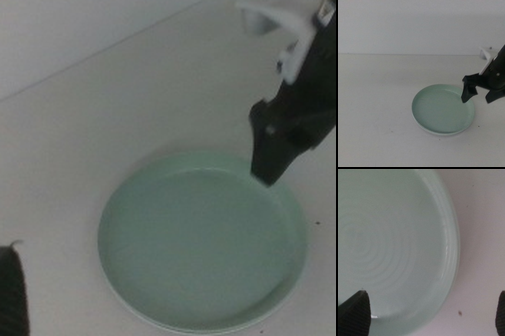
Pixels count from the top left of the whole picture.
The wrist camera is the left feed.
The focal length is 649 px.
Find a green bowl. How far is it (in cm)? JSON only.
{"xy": [200, 240], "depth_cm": 61.6}
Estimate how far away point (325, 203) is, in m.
0.641
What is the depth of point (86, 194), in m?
0.658
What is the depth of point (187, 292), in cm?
57.7
